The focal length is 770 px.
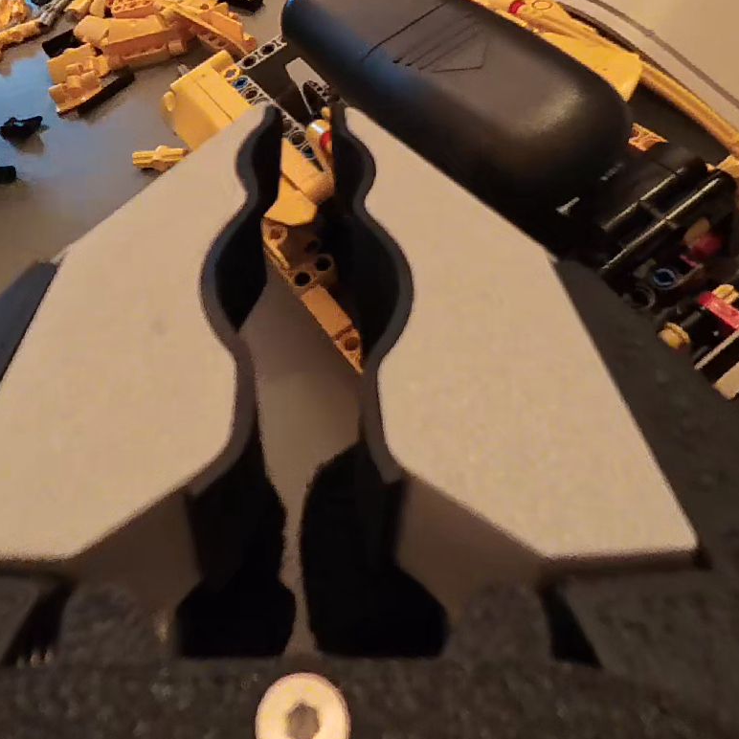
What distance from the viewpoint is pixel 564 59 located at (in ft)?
0.52

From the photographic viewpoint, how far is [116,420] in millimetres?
77

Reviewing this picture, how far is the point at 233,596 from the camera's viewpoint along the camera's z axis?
21.6 centimetres

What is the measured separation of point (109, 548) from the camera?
68mm

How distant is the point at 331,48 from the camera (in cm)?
18.6

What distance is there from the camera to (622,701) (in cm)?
5.8

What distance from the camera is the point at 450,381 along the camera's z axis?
0.269ft

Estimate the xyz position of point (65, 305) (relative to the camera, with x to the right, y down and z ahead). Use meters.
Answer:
(-0.035, -0.008, 0.088)

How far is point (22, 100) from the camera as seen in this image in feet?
1.17

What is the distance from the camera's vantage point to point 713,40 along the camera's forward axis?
0.763 feet
